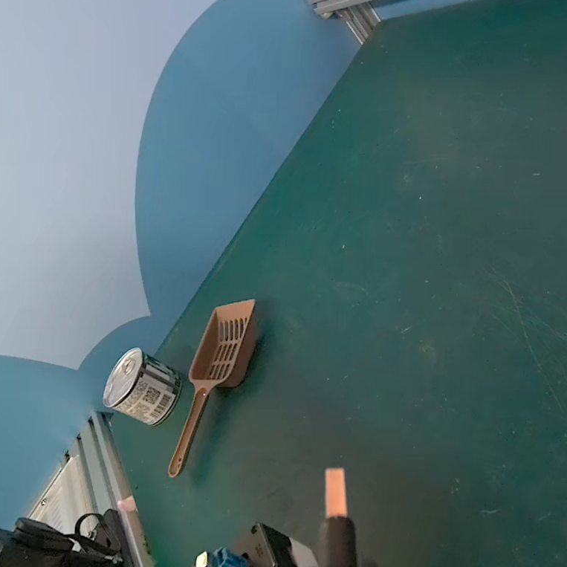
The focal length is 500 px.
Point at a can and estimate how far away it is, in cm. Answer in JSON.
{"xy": [143, 386], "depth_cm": 61.7}
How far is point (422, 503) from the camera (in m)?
0.355
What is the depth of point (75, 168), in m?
0.679
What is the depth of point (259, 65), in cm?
75.0
